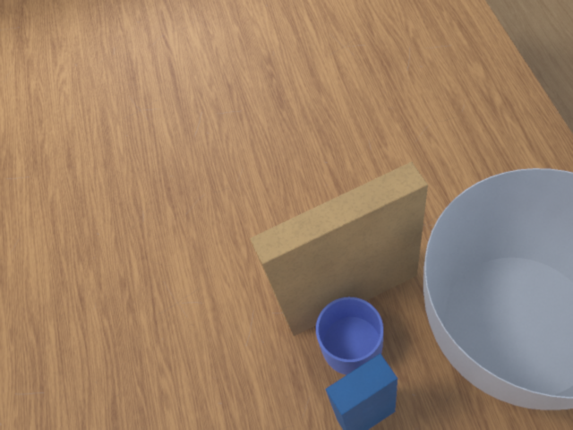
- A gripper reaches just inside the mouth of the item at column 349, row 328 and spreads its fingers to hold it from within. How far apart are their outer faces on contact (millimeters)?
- 76 mm
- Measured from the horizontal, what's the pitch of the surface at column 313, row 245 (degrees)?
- 90°
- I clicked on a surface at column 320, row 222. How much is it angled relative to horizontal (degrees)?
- 0°
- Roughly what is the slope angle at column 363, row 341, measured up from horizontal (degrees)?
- 0°
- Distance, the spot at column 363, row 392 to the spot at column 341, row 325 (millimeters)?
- 212 mm
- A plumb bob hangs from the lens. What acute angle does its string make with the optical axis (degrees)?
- 30°
